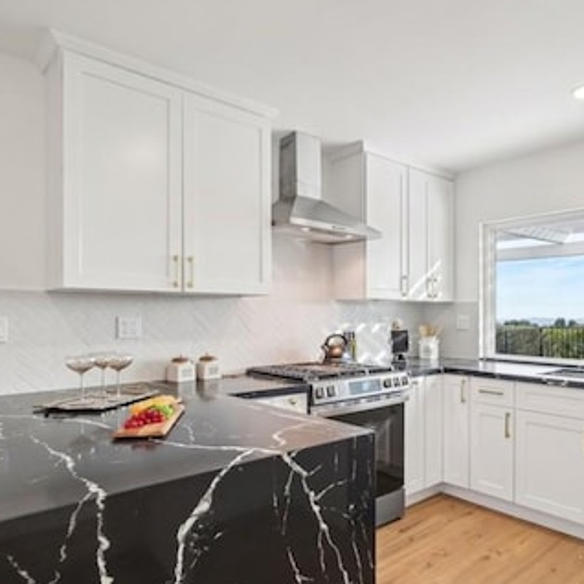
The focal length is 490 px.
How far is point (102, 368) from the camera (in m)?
1.967
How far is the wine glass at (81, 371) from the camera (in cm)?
189.7
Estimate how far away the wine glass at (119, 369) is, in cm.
200.8
